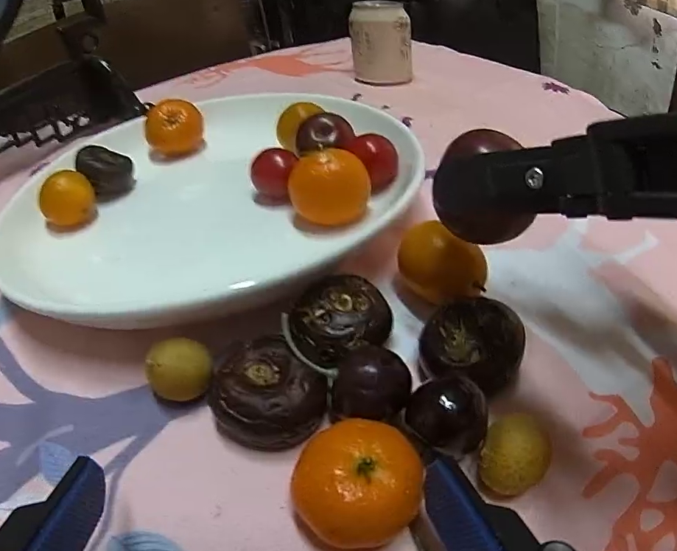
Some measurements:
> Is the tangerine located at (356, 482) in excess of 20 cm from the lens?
No
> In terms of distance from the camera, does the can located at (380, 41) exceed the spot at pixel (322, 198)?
Yes
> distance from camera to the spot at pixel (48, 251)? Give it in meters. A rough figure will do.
0.23 m
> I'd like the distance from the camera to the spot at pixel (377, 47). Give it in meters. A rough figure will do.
0.43 m
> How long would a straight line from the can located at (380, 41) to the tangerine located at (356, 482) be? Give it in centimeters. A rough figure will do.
44 cm
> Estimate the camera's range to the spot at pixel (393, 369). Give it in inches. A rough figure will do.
6 in
